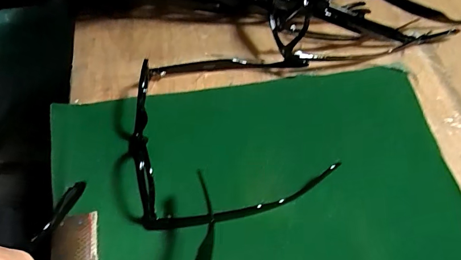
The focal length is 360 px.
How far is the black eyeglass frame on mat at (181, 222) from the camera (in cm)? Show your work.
Opposite edges: (134, 162), (341, 162)
Real size ≈ 17.2 cm
Size in pixels = 341 − 134 = 207 px
Distance = focal length × real size / size in pixels = 360 × 17.2 / 207 = 29.9 cm
